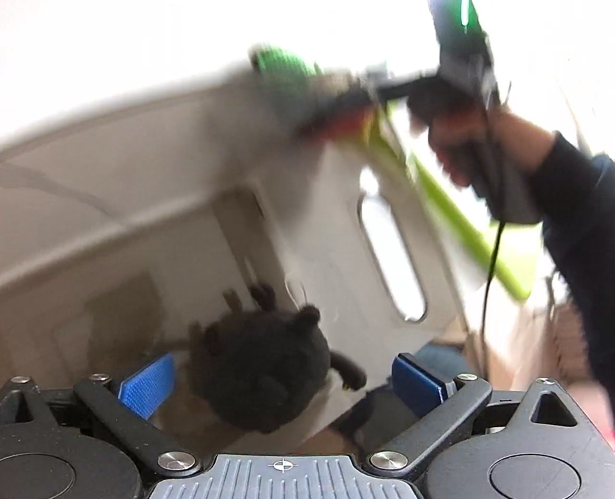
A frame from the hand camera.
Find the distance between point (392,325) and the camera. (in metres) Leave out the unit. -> 0.304
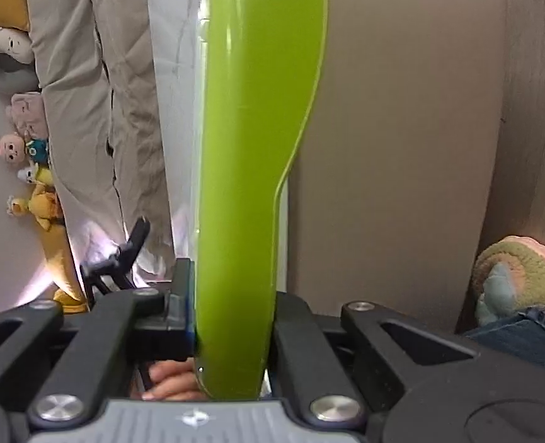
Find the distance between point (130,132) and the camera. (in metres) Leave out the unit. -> 1.245
